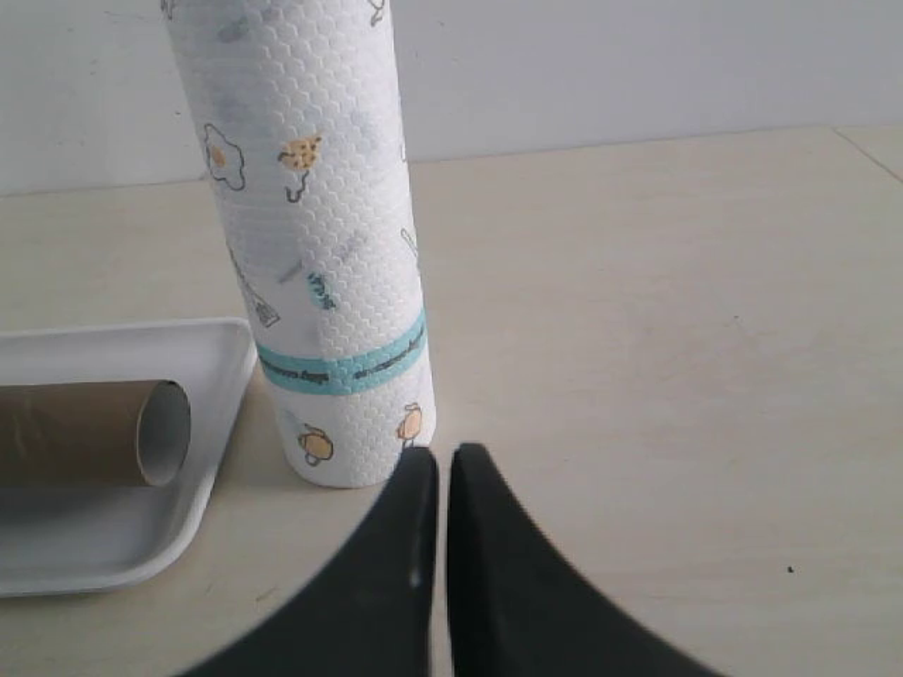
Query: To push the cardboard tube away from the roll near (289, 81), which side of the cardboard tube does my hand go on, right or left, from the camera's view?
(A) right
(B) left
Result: A
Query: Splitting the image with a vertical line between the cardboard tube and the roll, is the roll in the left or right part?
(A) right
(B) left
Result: A
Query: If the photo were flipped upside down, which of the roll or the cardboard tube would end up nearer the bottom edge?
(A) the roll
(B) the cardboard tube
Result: A
